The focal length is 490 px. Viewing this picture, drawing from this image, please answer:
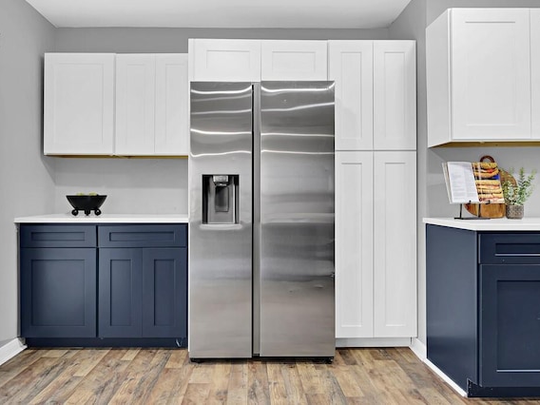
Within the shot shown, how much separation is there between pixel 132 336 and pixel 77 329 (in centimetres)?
39

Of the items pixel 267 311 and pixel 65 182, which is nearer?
pixel 267 311

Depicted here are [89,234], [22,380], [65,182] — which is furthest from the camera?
[65,182]

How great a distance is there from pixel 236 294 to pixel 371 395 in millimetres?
1033

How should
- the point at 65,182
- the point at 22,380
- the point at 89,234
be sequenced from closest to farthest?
the point at 22,380, the point at 89,234, the point at 65,182

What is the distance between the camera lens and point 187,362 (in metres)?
3.22

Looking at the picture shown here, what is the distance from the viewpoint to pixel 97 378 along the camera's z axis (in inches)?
114

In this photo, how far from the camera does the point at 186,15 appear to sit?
381cm

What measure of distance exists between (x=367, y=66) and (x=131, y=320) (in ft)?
8.08

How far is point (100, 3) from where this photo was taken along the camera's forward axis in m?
3.54

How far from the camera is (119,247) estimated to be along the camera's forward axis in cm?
345

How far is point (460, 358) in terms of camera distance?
2708mm

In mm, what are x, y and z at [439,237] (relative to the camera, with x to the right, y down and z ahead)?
(1041, 213, 3013)

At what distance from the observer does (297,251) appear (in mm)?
3184

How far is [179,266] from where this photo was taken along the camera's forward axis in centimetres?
345

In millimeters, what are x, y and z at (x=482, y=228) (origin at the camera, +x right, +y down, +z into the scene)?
(1077, 133, 2493)

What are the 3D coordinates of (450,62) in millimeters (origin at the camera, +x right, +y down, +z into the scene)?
(1059, -824, 2888)

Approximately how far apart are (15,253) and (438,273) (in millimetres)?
2850

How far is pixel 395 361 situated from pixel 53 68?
328 cm

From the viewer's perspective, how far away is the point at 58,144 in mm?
3733

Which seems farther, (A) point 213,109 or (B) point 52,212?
(B) point 52,212

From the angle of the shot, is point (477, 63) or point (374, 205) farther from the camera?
point (374, 205)

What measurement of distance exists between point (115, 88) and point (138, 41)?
595 mm
